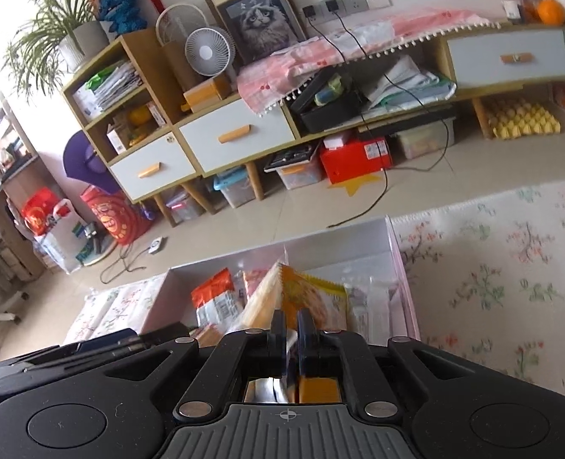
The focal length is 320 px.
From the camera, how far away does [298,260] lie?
309mm

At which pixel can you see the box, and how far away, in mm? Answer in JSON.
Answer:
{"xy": [399, 270], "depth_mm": 224}

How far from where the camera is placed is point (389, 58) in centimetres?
83.6

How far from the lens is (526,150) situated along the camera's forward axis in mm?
749

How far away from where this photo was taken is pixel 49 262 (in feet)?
5.341

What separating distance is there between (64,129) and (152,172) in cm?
75.5

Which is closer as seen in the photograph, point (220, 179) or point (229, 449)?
point (229, 449)

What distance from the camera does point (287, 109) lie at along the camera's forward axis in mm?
904

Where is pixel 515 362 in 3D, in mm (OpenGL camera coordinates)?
(160, -90, -159)

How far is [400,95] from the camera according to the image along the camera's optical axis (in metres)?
0.810

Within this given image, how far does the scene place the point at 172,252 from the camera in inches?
45.39

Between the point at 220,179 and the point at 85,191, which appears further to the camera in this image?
the point at 85,191

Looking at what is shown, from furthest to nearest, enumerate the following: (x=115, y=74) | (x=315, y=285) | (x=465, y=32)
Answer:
(x=115, y=74) > (x=465, y=32) > (x=315, y=285)

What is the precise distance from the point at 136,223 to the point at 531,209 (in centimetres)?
146.6

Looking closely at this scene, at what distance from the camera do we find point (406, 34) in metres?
0.718

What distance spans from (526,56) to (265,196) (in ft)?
3.413

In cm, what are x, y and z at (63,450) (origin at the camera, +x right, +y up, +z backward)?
(-3.9, -3.8, -3.5)

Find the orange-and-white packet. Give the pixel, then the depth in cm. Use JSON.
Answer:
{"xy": [215, 300], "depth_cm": 28.3}

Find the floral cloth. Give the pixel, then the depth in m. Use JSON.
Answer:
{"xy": [522, 287], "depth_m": 0.197}

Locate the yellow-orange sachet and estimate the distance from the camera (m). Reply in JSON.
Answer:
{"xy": [310, 298], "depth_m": 0.221}

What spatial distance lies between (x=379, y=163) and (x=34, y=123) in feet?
5.879
